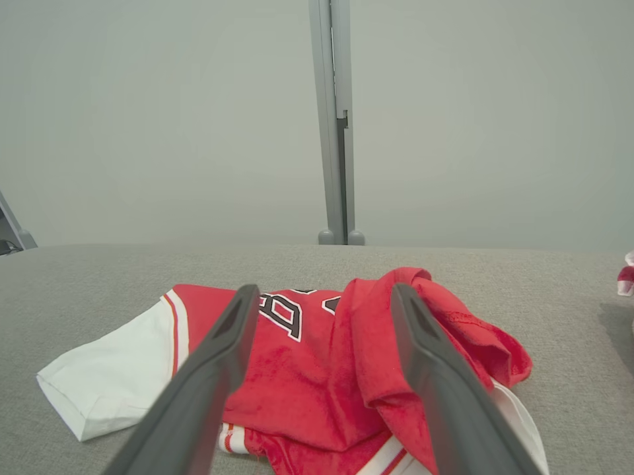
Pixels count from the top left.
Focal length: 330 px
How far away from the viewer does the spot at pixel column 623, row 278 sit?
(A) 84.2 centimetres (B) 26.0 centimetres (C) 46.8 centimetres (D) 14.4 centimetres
(B)
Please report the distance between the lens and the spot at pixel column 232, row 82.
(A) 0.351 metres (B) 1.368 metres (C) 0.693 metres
(C)
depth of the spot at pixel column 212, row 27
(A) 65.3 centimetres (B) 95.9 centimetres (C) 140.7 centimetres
(A)
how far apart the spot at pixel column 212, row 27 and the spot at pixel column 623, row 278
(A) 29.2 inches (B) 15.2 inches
(A)
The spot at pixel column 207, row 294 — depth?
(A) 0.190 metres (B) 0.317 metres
(B)
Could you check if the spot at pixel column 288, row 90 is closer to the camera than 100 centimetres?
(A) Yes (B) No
(A)
